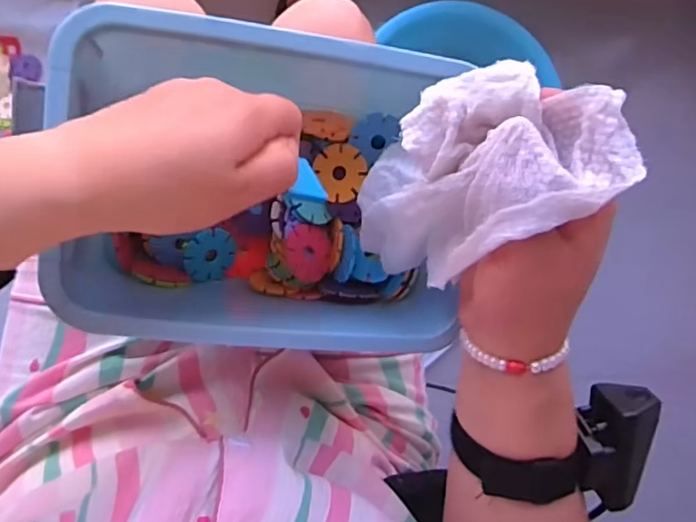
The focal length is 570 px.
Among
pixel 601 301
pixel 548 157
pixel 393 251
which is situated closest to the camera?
pixel 548 157

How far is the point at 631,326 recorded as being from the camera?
1525mm

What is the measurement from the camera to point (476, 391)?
1.049 ft

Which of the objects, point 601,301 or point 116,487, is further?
point 601,301

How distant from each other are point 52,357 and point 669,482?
152.0cm

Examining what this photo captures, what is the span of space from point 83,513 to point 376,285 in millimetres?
237

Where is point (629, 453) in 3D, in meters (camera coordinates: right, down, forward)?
(0.159, 0.109, 0.324)

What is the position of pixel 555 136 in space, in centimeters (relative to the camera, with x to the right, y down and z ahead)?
(9.7, -5.8, 27.0)

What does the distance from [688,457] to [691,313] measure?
34.9cm

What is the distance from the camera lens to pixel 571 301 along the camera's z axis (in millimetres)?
279

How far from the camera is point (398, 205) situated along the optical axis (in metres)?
0.317

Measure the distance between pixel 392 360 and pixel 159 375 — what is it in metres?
0.184

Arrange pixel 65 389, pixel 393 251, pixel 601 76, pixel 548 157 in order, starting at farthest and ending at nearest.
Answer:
pixel 601 76 → pixel 65 389 → pixel 393 251 → pixel 548 157

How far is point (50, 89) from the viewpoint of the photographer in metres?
0.282

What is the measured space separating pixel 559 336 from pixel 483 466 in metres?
0.088

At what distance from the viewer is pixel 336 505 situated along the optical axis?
0.332 m

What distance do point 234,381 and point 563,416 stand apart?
0.237 m

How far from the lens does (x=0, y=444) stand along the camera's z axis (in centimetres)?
40.7

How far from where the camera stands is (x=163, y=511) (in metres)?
0.286

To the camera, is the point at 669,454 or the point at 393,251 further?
the point at 669,454

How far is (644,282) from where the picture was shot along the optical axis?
1492mm

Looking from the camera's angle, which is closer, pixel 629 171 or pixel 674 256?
pixel 629 171

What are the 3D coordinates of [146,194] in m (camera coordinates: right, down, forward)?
(-0.084, -0.028, 0.235)
